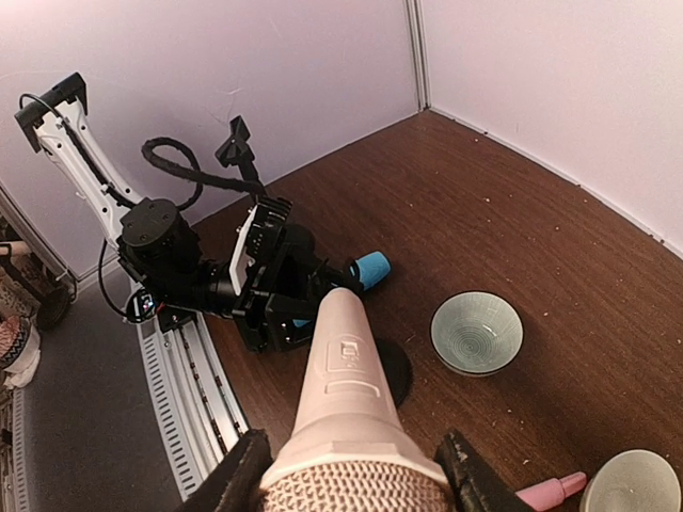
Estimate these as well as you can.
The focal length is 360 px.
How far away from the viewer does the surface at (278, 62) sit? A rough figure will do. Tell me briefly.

692 mm, roughly.

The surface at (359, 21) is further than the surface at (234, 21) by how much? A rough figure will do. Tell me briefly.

130 mm.

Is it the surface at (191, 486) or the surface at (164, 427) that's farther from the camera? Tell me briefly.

That's the surface at (164, 427).

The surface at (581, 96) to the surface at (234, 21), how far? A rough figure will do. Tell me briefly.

The distance is about 676 mm.

